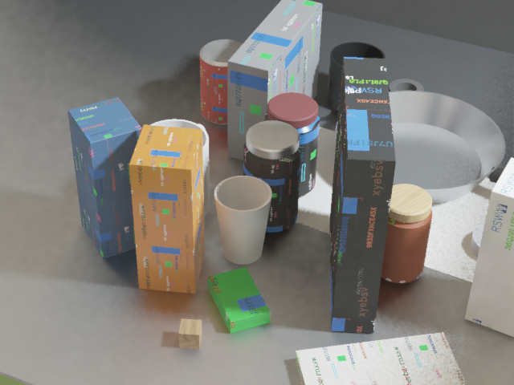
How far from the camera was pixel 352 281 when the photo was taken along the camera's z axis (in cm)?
113.1

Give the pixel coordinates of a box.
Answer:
(105, 172)

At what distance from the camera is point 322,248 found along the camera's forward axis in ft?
4.27

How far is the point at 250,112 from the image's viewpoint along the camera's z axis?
1386 millimetres

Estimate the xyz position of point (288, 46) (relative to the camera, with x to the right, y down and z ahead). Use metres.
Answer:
(0.044, -0.203, 1.384)

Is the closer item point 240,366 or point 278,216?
point 240,366

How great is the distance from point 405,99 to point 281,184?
0.34 metres

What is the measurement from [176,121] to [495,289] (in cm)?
46.7

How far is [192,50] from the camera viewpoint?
1.68 meters

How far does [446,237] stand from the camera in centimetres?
131.8

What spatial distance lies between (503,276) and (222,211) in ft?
1.12

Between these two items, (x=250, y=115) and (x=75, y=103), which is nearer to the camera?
(x=250, y=115)

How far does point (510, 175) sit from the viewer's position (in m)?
1.10

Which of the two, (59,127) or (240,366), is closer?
(240,366)

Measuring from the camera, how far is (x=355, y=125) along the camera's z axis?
3.508 feet

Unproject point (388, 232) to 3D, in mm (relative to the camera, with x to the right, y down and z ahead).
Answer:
(158, 48, 1200)

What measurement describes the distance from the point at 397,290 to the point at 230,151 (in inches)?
13.56

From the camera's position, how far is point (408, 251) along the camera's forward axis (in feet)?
3.96
